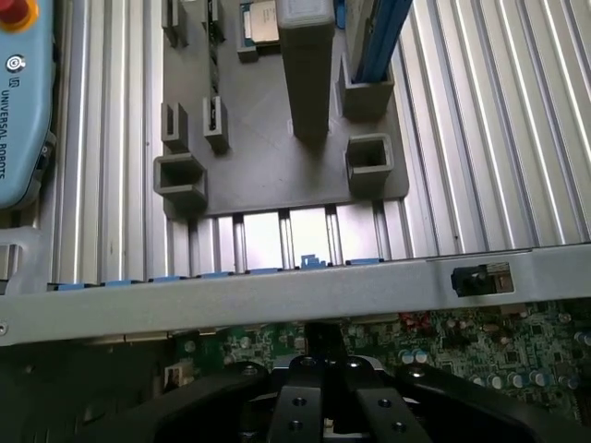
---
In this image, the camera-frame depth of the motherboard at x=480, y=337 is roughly 26 cm.
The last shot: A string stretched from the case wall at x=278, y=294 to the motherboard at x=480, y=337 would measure 20 cm.
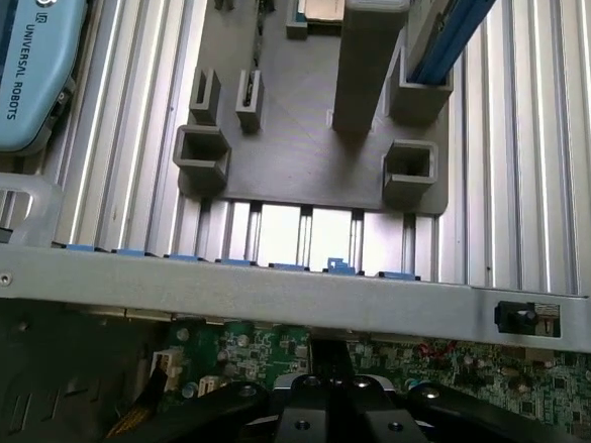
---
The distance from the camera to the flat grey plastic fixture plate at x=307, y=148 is 31 cm.
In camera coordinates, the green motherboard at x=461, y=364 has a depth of 25 cm.
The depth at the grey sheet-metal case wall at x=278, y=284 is 12 cm.
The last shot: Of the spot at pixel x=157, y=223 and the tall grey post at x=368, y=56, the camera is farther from the spot at pixel x=157, y=223.
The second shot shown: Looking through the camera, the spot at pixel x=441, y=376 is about 25 cm away.
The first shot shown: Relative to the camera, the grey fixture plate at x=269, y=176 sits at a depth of 31 cm.
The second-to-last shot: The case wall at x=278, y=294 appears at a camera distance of 12 cm.
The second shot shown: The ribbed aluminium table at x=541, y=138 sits 32 cm from the camera.
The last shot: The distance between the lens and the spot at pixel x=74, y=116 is 33 cm.
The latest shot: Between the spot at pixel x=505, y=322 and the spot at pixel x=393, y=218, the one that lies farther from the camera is the spot at pixel x=393, y=218.
